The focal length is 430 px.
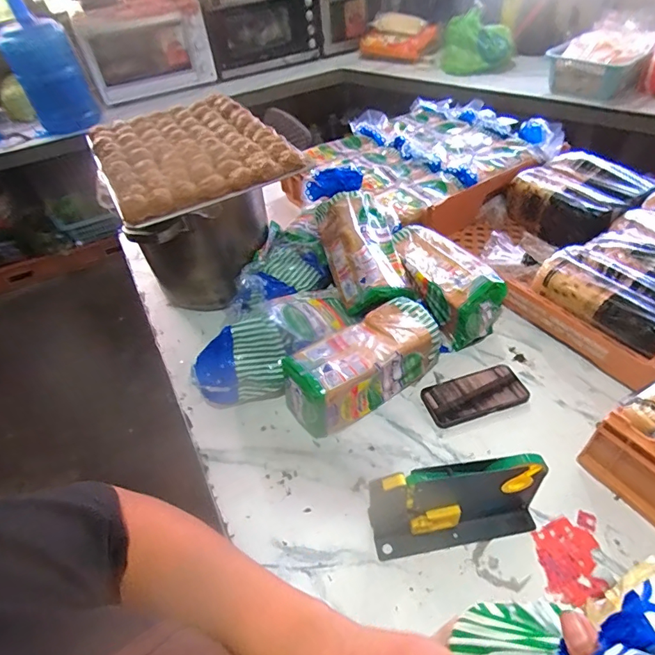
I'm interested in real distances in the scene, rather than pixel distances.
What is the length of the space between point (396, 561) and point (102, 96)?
2626 millimetres

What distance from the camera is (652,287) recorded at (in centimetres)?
73.3

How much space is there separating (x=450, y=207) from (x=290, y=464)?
2.296ft

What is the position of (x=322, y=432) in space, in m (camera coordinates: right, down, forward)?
(-0.008, 0.172, 0.705)

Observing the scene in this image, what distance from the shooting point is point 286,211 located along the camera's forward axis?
1386 millimetres

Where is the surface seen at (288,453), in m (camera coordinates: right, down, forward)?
(-0.064, 0.204, 0.696)

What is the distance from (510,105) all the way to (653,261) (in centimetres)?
160.4

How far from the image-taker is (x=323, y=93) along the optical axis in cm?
252.1

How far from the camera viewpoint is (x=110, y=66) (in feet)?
7.443

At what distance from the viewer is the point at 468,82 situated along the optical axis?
221.6cm

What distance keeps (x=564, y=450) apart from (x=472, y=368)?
208mm

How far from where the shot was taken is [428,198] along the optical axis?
3.424 ft

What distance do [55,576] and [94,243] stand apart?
7.974 ft

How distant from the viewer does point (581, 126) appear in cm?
188.2

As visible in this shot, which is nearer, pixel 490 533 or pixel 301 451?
pixel 490 533

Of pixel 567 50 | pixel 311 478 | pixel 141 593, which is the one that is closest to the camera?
pixel 141 593

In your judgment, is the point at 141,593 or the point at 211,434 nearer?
the point at 141,593

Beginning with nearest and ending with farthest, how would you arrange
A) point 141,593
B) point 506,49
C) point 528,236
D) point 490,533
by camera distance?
point 141,593, point 490,533, point 528,236, point 506,49

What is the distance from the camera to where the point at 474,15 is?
6.861 feet

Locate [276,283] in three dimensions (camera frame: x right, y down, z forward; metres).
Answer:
(-0.101, -0.086, 0.847)

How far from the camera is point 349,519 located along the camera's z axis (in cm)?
60.9

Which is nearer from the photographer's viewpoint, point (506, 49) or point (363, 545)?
point (363, 545)

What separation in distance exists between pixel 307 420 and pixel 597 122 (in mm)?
1932
